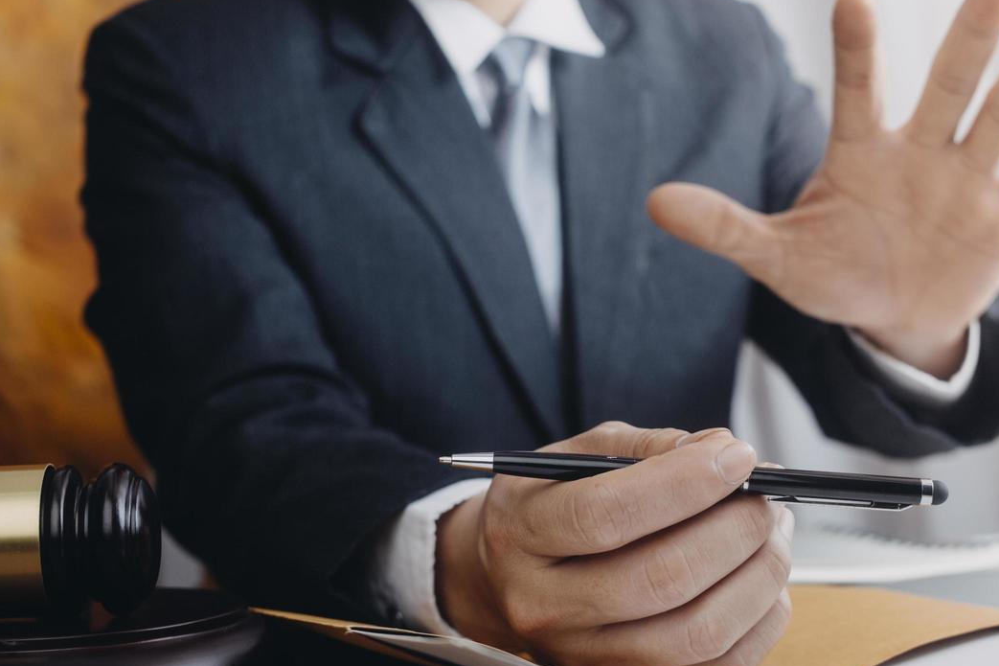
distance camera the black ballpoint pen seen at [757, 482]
42.1 cm.
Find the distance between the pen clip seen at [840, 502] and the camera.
41.1 cm.
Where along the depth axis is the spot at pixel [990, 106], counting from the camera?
66.0 cm.
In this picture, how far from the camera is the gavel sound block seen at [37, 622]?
45.7 cm.
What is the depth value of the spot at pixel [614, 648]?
43.6 cm.
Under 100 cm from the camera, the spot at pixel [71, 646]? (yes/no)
Yes.
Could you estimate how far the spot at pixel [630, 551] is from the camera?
43.2 cm.
